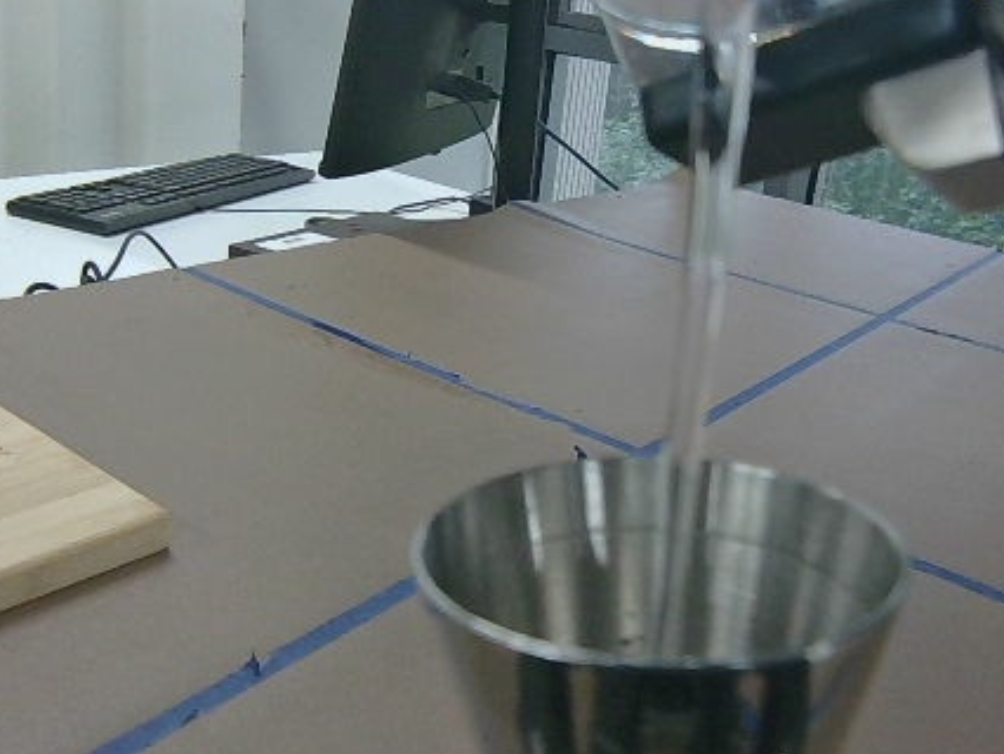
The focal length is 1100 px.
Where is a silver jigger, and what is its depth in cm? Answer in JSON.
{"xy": [566, 665], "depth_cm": 17.6}
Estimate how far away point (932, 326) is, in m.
0.909
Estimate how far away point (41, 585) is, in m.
0.405
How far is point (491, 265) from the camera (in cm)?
92.3
